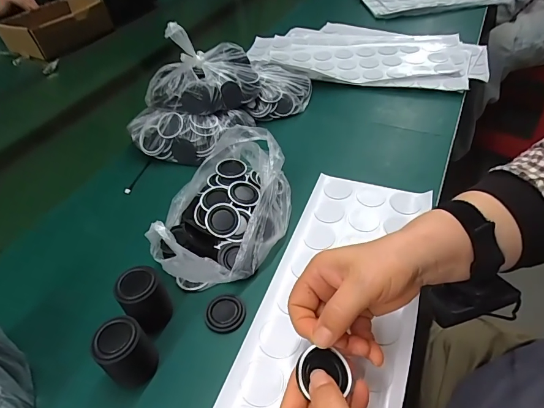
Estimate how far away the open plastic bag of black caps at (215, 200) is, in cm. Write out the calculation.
Endpoints: (281, 150), (176, 282)
Actual span ≈ 18.9 cm
Apparent span = √((281 - 176)² + (282 - 150)²) = 169 px
Focal length ≈ 370 px
Depth = focal length · actual span / apparent span = 370 · 18.9 / 169 = 41.4 cm
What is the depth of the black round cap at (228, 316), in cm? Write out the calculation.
Endpoints: (205, 314), (246, 314)
Actual span ≈ 3.9 cm
Apparent span = 246 - 205 = 41 px
Depth = focal length · actual span / apparent span = 370 · 3.9 / 41 = 35.2 cm
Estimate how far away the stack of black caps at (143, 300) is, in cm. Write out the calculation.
Endpoints: (127, 270), (162, 329)
Actual span ≈ 6.4 cm
Apparent span = √((162 - 127)² + (329 - 270)²) = 69 px
Depth = focal length · actual span / apparent span = 370 · 6.4 / 69 = 34.3 cm
